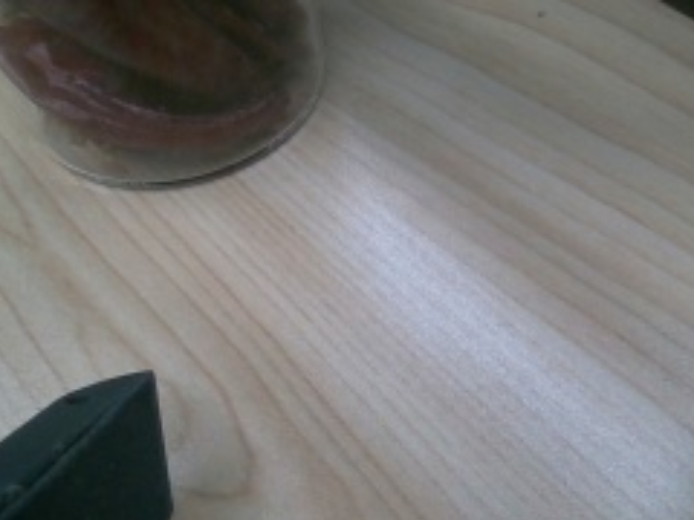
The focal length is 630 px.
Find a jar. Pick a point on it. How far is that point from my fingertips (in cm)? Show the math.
Where the fingertips would meet: at (459, 383), depth ≈ 11.2 cm
Jar: at (169, 85), depth ≈ 11.0 cm
Ahead = object depth − fingertip depth = 11.0 − 11.2 = -0.2 cm
Right of the fingertips ≈ -5.1 cm
Down from the fingertips ≈ -5.2 cm
Distance = √(ahead² + right² + down²) = √((-0.2)² + (-5.1)² + (-5.2)²) = 7.3 cm
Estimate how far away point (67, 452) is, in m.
0.064
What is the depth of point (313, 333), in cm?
10.9
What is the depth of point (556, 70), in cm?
13.9
